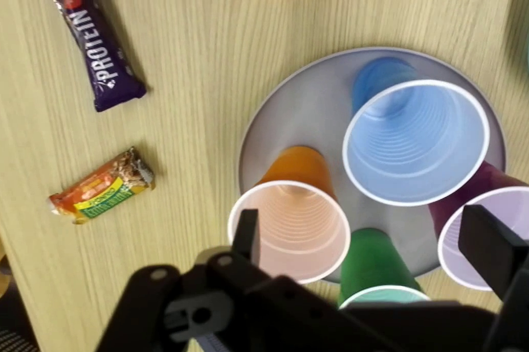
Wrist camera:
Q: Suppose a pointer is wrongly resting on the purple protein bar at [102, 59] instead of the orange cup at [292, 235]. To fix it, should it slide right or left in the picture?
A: right
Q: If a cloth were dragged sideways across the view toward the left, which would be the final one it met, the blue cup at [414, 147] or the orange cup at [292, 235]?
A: the orange cup
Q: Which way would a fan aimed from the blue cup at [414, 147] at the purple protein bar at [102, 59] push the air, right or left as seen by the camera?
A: left
